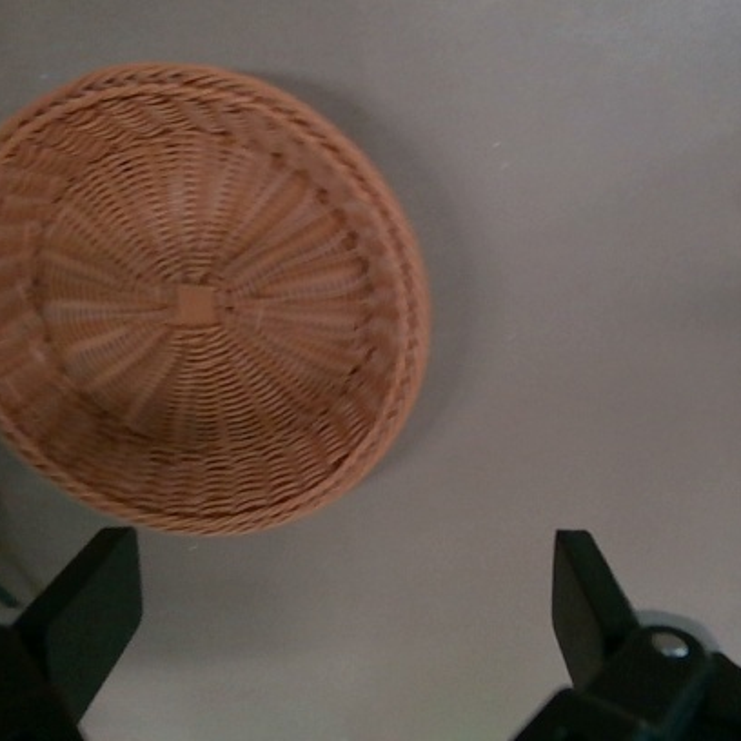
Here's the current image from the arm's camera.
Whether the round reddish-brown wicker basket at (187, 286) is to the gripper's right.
No

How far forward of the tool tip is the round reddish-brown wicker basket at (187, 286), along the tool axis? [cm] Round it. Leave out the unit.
30

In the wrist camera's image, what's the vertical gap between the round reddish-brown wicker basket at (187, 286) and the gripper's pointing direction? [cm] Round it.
up 2

